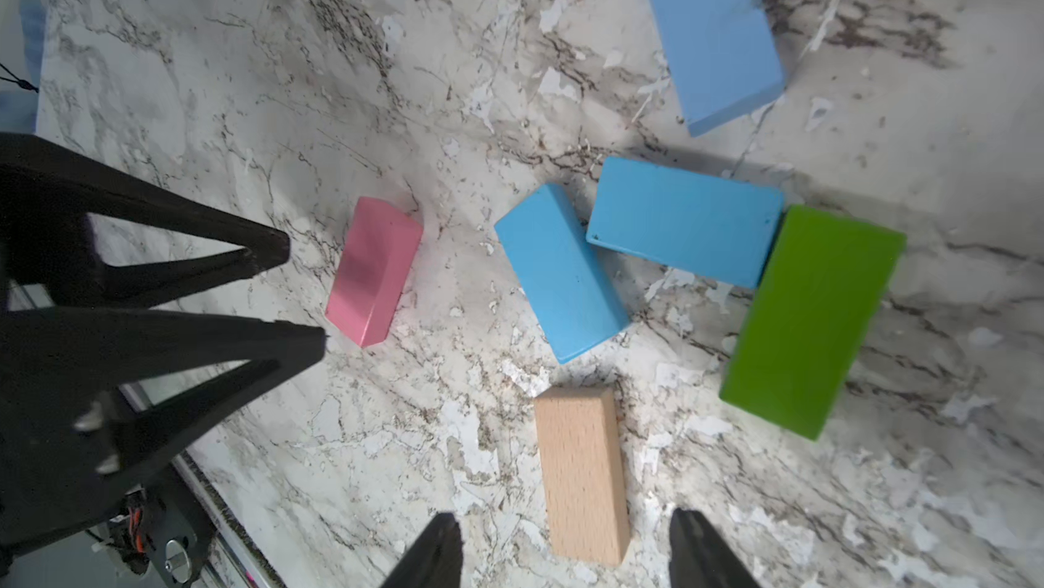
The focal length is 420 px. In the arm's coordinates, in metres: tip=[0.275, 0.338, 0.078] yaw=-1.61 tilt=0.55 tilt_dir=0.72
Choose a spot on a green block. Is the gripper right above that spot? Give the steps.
Green block: pixel (834, 257)
Spot straight below the gripper: (632, 428)
Offset right in the picture ~ 0.061 m
Offset up in the picture ~ 0.061 m
Picture right, in the arm's axes = (cos(yaw), sin(yaw)) = (cos(-1.61), sin(-1.61)) = (-0.039, -0.999)
Picture up, in the arm's axes = (-sin(yaw), cos(yaw)) = (0.999, -0.039)
Move = offset right * picture right + offset up * picture up = 0.061 * (-0.039, -0.999) + 0.061 * (0.999, -0.039) = (0.059, -0.063) m
Goal = tip + move = (0.275, 0.338) + (0.059, -0.063) = (0.334, 0.275) m
Distance to move = sqrt(0.059**2 + (-0.063)**2) = 0.086 m
Lined up (within 0.02 m)? 0.086 >= 0.02, so no
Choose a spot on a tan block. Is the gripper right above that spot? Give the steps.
Tan block: pixel (575, 411)
Spot straight below the gripper: (632, 428)
Offset right in the picture ~ -0.019 m
Offset up in the picture ~ 0.008 m
Picture right, in the arm's axes = (cos(yaw), sin(yaw)) = (cos(-1.61), sin(-1.61)) = (-0.039, -0.999)
Picture up, in the arm's axes = (-sin(yaw), cos(yaw)) = (0.999, -0.039)
Move = offset right * picture right + offset up * picture up = -0.019 * (-0.039, -0.999) + 0.008 * (0.999, -0.039) = (0.009, 0.019) m
Goal = tip + move = (0.275, 0.338) + (0.009, 0.019) = (0.284, 0.357) m
Distance to move = sqrt(0.009**2 + 0.019**2) = 0.021 m
Lined up (within 0.02 m)? 0.021 >= 0.02, so no
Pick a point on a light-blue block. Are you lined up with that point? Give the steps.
Light-blue block: pixel (567, 285)
Spot straight below the gripper: (632, 428)
Offset right in the picture ~ -0.022 m
Offset up in the picture ~ 0.052 m
Picture right, in the arm's axes = (cos(yaw), sin(yaw)) = (cos(-1.61), sin(-1.61)) = (-0.039, -0.999)
Picture up, in the arm's axes = (-sin(yaw), cos(yaw)) = (0.999, -0.039)
Move = offset right * picture right + offset up * picture up = -0.022 * (-0.039, -0.999) + 0.052 * (0.999, -0.039) = (0.053, 0.020) m
Goal = tip + move = (0.275, 0.338) + (0.053, 0.020) = (0.328, 0.358) m
Distance to move = sqrt(0.053**2 + 0.020**2) = 0.057 m
Lined up (within 0.02 m)? 0.057 >= 0.02, so no
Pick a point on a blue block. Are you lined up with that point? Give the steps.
Blue block: pixel (694, 221)
Spot straight below the gripper: (632, 428)
Offset right in the picture ~ 0.022 m
Offset up in the picture ~ 0.073 m
Picture right, in the arm's axes = (cos(yaw), sin(yaw)) = (cos(-1.61), sin(-1.61)) = (-0.039, -0.999)
Picture up, in the arm's axes = (-sin(yaw), cos(yaw)) = (0.999, -0.039)
Move = offset right * picture right + offset up * picture up = 0.022 * (-0.039, -0.999) + 0.073 * (0.999, -0.039) = (0.072, -0.025) m
Goal = tip + move = (0.275, 0.338) + (0.072, -0.025) = (0.347, 0.313) m
Distance to move = sqrt(0.072**2 + (-0.025)**2) = 0.076 m
Lined up (within 0.02 m)? 0.076 >= 0.02, so no
